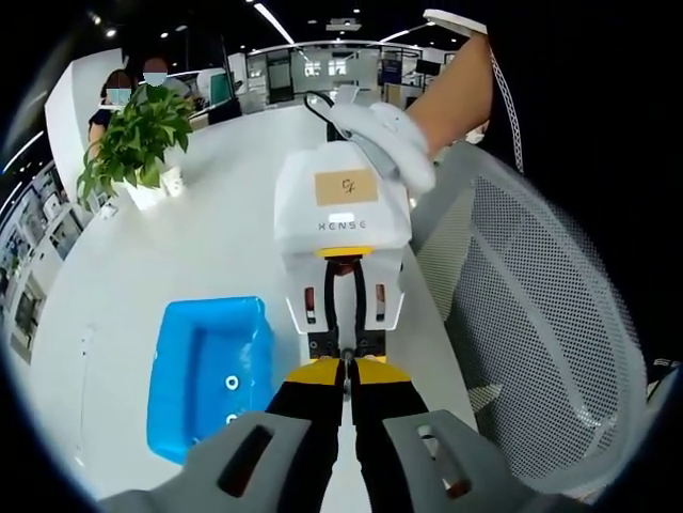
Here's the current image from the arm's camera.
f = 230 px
Q: Turned upside down by a half turn, would the image show the bare forearm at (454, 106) in its right half?
A: no
Q: If you were moving the bare forearm instead, would you move it right or left, as the camera sees it, to put it dead centre?
A: left
